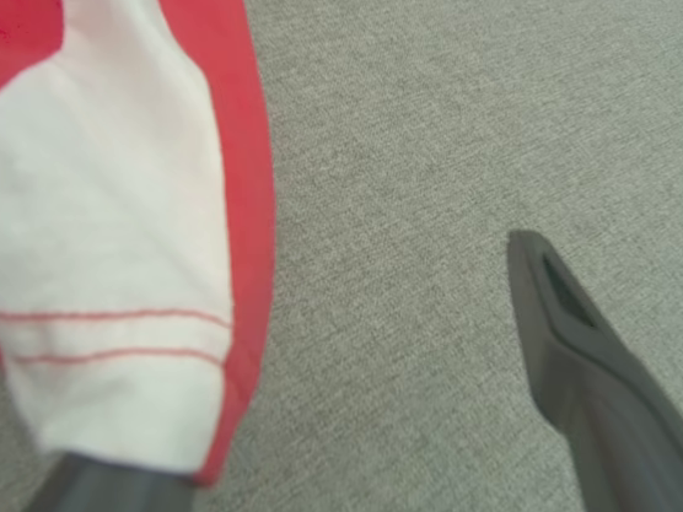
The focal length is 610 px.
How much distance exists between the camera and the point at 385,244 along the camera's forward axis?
166 millimetres

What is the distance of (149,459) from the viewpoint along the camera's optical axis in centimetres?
7.2

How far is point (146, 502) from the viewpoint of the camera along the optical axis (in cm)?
7.0

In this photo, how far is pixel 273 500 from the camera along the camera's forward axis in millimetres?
132

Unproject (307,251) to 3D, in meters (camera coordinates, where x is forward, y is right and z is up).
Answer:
(0.158, -0.009, 0.001)

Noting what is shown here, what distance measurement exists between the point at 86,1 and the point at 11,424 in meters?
0.085

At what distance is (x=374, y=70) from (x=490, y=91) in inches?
1.74

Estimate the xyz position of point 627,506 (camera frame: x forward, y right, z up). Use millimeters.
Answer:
(65, 30, -27)

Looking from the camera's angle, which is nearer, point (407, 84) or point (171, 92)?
point (171, 92)

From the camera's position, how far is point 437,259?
169mm

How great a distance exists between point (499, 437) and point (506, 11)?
0.550 feet

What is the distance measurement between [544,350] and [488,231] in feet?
0.316

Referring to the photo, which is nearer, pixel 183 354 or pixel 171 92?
pixel 183 354

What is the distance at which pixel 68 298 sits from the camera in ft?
0.262

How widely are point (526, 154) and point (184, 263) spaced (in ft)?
0.470

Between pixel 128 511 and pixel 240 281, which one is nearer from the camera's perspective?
pixel 128 511

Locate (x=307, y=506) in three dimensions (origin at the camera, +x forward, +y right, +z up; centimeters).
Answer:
(13.4, -0.7, -5.3)

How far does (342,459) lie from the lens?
0.139 metres

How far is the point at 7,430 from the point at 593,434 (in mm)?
111

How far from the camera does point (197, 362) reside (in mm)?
80

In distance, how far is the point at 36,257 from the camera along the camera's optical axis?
8.2cm

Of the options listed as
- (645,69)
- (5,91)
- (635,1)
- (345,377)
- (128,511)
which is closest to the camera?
(128,511)

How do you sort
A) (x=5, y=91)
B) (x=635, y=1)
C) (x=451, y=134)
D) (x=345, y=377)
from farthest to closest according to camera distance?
1. (x=635, y=1)
2. (x=451, y=134)
3. (x=345, y=377)
4. (x=5, y=91)
